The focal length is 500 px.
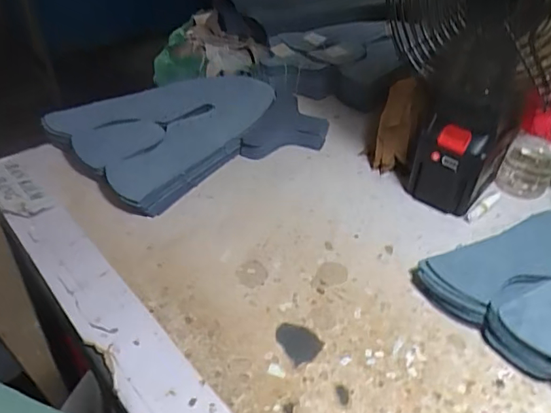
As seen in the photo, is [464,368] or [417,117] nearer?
[464,368]

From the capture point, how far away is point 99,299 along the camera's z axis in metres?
0.461

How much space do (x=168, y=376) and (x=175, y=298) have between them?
3.21 inches

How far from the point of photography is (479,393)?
412 mm

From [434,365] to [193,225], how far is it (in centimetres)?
28.4

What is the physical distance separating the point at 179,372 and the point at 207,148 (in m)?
0.304

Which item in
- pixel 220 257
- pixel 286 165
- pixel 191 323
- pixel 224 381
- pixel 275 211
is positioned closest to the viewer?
pixel 224 381

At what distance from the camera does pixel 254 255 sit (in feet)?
1.702

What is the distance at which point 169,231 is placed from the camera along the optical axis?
0.545 meters

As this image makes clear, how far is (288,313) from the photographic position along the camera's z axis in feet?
1.524

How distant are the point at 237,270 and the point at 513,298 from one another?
0.849ft

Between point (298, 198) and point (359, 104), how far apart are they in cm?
23.9

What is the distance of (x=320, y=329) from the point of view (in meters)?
0.450

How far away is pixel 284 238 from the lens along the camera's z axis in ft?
1.776

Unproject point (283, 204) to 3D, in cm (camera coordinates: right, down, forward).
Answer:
(0.9, -0.3, 59.6)

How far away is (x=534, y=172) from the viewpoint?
61.0 cm

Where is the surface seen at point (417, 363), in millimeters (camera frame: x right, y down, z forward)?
(122, 134, 431)

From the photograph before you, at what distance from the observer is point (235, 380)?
41.0 centimetres

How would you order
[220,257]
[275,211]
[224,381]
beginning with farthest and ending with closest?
[275,211] > [220,257] > [224,381]

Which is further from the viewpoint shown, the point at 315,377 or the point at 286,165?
the point at 286,165

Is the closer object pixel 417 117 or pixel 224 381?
pixel 224 381

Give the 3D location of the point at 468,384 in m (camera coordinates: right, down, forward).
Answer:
(0.160, 0.148, 0.418)

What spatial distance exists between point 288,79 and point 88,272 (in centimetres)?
42.2
